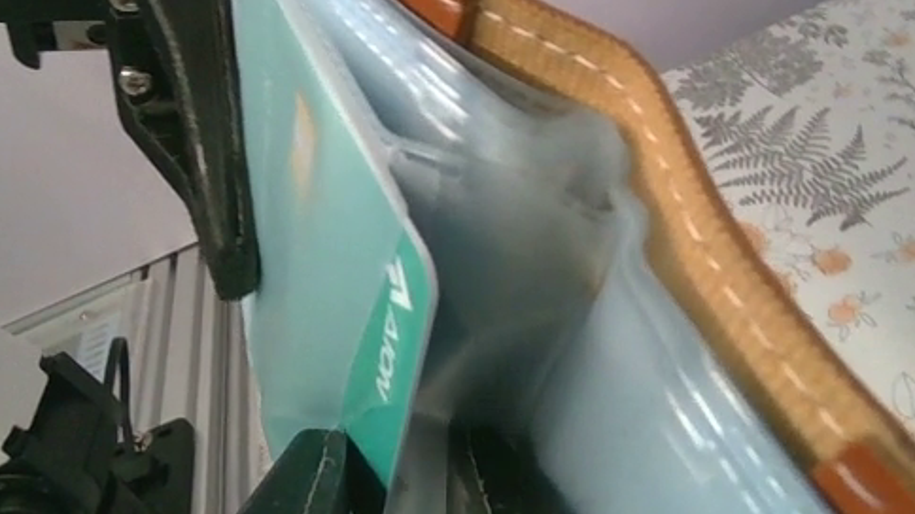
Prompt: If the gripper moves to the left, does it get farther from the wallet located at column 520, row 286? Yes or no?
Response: Yes.

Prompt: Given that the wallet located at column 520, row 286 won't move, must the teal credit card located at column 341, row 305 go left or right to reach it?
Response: Right.

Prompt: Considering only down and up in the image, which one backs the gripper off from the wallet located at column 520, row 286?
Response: Down.

